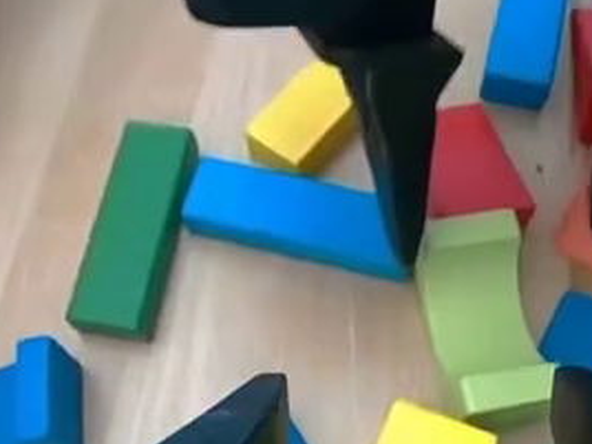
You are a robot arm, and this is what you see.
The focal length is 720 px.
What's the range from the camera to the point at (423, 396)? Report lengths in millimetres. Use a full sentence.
In camera coordinates, the point at (423, 396) has a depth of 217 millimetres.

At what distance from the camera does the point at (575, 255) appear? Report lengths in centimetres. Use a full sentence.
From the lens, the point at (575, 255) is about 23 centimetres away.

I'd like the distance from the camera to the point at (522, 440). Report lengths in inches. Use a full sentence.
The point at (522, 440) appears at a camera distance of 8 inches.

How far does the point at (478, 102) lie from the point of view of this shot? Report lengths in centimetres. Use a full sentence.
Measured from the camera, the point at (478, 102) is 27 centimetres away.

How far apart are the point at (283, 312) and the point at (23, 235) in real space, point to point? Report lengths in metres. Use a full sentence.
From the point at (283, 312) to the point at (23, 235) it is 0.09 metres.

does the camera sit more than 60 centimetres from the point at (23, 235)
no

